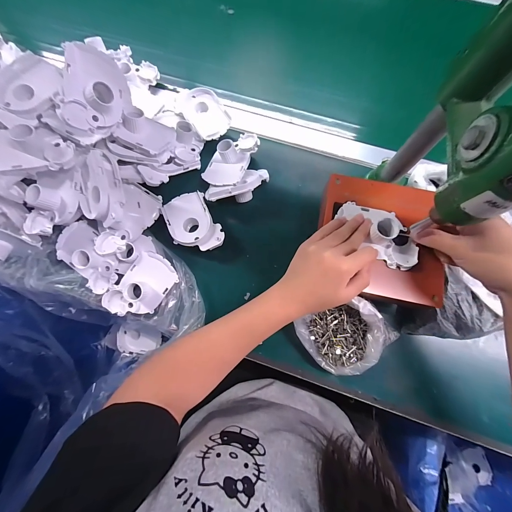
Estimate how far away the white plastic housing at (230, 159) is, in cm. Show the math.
Opposite edges: (245, 133), (216, 185)
Real size ≈ 9.5 cm
Size in the image = √((245 - 216)² + (185 - 133)²) = 60 px
Focal length ≈ 240 px
Distance from the camera = focal length × real size / size in the image = 240 × 9.5 / 60 = 38.0 cm
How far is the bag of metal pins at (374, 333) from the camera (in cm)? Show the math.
Opposite edges: (308, 315), (363, 372)
Real size ≈ 10.6 cm
Size in the image = √((363 - 308)² + (372 - 315)²) = 79 px
Distance from the camera = focal length × real size / size in the image = 240 × 10.6 / 79 = 32.2 cm
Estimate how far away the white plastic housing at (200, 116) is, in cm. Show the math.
Opposite edges: (185, 90), (223, 134)
Real size ≈ 10.0 cm
Size in the image = √((223 - 185)² + (134 - 90)²) = 58 px
Distance from the camera = focal length × real size / size in the image = 240 × 10.0 / 58 = 41.4 cm
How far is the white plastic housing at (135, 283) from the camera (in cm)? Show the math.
Opposite edges: (163, 257), (111, 313)
Real size ≈ 10.8 cm
Size in the image = √((163 - 111)² + (313 - 257)²) = 76 px
Distance from the camera = focal length × real size / size in the image = 240 × 10.8 / 76 = 34.1 cm
